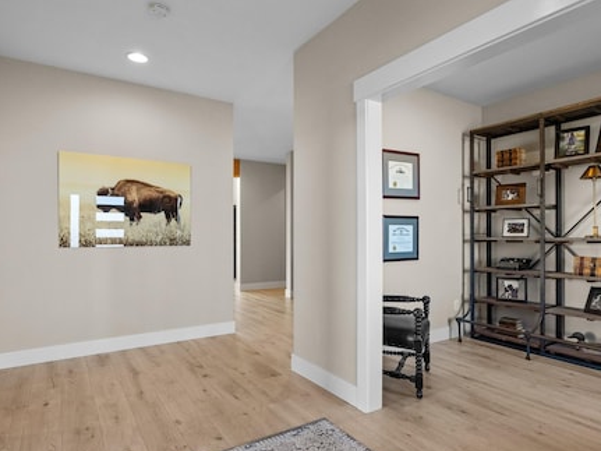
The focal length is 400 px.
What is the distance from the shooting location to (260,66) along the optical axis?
12.3 feet

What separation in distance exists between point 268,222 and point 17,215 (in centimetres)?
532

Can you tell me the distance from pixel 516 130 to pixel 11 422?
501 cm

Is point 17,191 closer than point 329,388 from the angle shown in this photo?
No

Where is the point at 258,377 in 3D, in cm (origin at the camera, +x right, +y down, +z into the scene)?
(-33, 123, 326)

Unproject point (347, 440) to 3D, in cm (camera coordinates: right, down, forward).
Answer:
(27, 121, 224)

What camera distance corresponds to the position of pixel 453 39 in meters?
2.04

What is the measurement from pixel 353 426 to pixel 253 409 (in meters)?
0.68

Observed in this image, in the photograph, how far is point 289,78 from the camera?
406cm

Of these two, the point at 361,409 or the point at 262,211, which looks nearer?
the point at 361,409

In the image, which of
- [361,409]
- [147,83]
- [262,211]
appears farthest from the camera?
[262,211]

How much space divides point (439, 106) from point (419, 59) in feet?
7.47

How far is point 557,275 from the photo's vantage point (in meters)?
3.69

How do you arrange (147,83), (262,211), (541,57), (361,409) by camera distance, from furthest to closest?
(262,211) > (147,83) > (541,57) > (361,409)

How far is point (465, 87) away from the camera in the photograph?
162 inches

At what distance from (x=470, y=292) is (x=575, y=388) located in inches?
59.0

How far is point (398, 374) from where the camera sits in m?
2.87

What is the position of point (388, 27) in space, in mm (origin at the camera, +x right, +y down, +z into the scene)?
(552, -1233, 2503)

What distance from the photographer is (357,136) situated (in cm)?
270

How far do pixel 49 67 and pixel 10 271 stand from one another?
1875mm

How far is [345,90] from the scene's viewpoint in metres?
2.85

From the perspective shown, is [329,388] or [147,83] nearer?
[329,388]

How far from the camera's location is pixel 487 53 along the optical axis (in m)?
1.95
